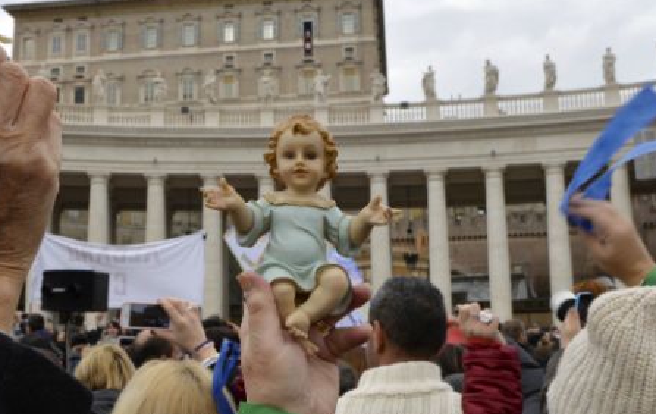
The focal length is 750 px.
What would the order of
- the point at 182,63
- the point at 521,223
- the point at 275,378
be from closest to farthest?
the point at 275,378, the point at 521,223, the point at 182,63

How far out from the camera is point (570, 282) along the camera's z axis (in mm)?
43305

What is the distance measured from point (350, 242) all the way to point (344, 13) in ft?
249

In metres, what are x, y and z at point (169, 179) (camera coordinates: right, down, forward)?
(-9.83, -1.68, 46.52)

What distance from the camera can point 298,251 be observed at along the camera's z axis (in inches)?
145

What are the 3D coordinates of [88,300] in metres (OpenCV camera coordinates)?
(-2.59, 1.00, 8.00)

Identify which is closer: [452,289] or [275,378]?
[275,378]

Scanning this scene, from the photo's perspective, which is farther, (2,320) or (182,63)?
(182,63)

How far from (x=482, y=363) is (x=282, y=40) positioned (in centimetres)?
7492

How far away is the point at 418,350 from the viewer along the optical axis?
15.3 ft

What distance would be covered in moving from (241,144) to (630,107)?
142ft

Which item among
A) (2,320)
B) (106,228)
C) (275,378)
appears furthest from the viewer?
(106,228)

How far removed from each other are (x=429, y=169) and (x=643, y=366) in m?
43.8

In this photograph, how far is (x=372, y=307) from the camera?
15.4 feet

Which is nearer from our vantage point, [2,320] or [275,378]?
[2,320]

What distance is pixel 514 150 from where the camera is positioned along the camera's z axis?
45849 mm

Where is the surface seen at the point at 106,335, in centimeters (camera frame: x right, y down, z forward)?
(-416, 240, 1386)

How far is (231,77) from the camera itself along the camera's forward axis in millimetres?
75877

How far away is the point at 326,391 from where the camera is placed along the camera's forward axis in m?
2.43

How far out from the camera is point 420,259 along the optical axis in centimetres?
5089

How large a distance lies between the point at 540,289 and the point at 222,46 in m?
41.8

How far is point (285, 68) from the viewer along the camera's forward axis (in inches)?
3000

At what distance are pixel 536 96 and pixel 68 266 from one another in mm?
34423
